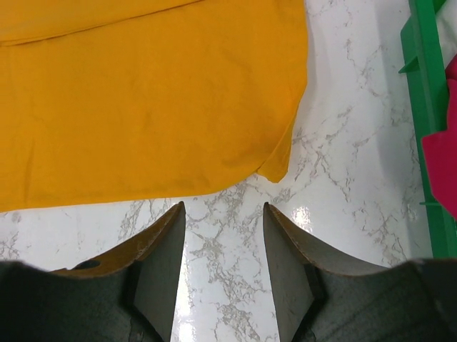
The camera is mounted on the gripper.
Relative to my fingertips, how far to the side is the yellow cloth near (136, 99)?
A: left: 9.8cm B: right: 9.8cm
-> A
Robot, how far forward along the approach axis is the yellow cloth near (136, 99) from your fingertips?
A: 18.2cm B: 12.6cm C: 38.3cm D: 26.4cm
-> A
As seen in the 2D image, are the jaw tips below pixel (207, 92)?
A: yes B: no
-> A
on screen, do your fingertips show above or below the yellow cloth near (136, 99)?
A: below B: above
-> A
